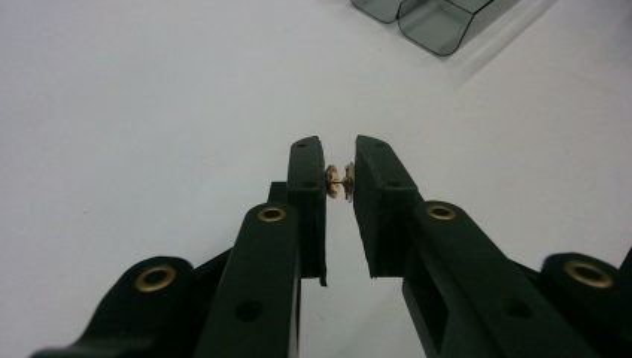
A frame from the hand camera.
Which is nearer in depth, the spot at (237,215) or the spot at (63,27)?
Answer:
The spot at (237,215).
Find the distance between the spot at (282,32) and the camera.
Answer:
29.2cm.
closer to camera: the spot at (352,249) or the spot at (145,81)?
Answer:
The spot at (352,249).
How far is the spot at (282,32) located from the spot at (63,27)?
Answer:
19.4cm.
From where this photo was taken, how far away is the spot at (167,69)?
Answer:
26.2cm.
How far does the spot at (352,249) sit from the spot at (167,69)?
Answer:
20.6cm.
